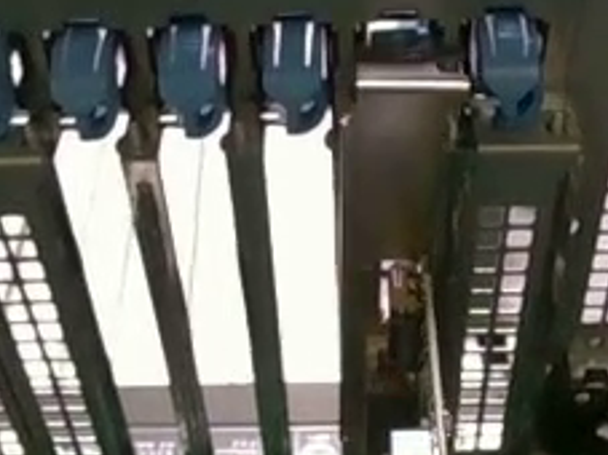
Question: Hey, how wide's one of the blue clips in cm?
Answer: 1.4 cm.

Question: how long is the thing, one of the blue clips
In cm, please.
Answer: 2.1 cm.

